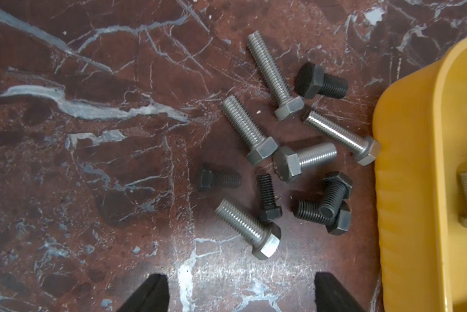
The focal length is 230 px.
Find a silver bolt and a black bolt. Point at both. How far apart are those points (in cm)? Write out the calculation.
Silver bolt: pixel (363, 146), depth ≈ 18.5 cm
Black bolt: pixel (314, 82), depth ≈ 16.6 cm
Difference across the image ≈ 6.4 cm
Depth difference = 18.5 - 16.6 = 1.9 cm
Distance = sqrt(difference across the image^2 + depth difference^2) = sqrt(6.4^2 + 1.9^2) = 6.7 cm
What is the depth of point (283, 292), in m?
0.184
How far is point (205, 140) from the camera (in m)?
0.172
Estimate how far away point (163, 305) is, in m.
0.093
